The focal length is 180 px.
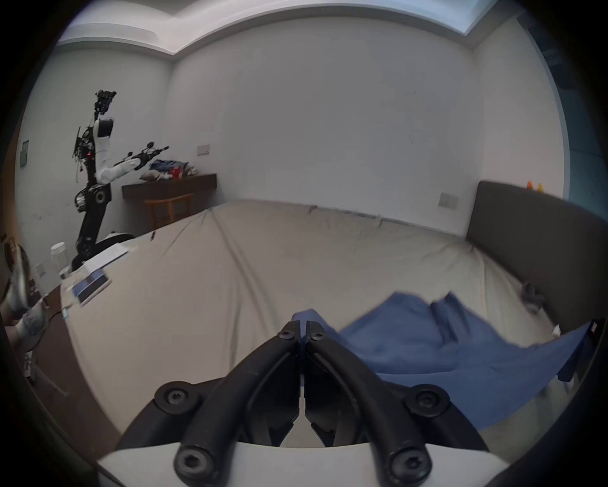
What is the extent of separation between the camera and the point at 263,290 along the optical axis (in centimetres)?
44.8

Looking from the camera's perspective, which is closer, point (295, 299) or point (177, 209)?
point (295, 299)

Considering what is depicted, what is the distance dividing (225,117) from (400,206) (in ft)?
5.536

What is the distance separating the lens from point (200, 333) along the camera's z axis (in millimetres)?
298

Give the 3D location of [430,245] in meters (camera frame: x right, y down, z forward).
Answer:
(0.714, 0.007, 0.861)

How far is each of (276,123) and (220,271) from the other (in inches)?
49.71

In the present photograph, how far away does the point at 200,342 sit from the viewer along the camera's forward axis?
0.912ft

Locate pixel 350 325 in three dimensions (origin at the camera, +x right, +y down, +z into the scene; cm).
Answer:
(10.1, 17.7, 36.2)

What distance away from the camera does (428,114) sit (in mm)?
883

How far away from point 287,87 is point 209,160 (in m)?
0.982

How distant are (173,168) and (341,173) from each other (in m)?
1.344

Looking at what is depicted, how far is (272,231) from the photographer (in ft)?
2.758

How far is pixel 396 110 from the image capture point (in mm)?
953

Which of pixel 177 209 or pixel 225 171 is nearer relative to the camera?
pixel 177 209

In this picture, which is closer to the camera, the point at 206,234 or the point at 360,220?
the point at 206,234

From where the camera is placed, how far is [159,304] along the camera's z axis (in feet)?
1.114

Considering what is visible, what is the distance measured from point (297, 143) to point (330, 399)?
145.3 cm

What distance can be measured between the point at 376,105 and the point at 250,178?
1.172 m

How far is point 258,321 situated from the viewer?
1.162 ft

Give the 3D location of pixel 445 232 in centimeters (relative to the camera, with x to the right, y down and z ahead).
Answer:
(113.1, -9.1, 115.4)

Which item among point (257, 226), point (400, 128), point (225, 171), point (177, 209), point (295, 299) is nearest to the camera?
point (295, 299)

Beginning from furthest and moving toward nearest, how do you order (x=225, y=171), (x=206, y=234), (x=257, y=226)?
(x=225, y=171) > (x=257, y=226) > (x=206, y=234)

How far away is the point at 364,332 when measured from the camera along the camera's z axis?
0.339 meters
